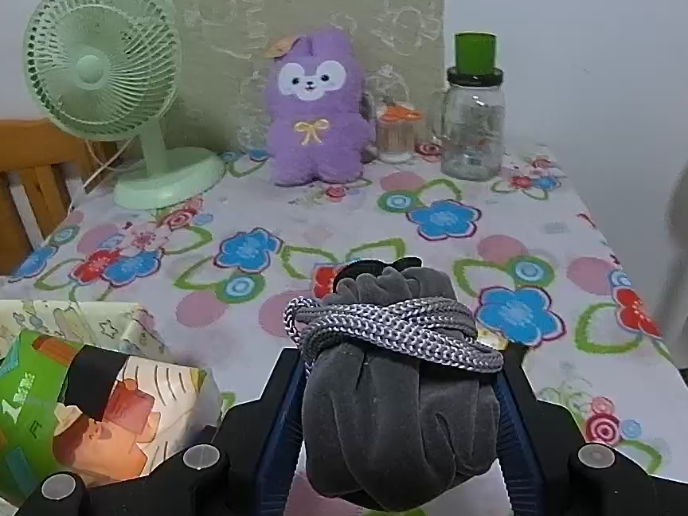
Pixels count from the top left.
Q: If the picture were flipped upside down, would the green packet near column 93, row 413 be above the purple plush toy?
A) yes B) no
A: A)
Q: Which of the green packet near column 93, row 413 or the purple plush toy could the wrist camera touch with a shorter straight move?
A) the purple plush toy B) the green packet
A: B)
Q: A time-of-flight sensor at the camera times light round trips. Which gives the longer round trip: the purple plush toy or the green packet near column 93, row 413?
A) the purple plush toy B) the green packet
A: A)
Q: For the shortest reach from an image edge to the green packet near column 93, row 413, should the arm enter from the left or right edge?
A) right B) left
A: B)
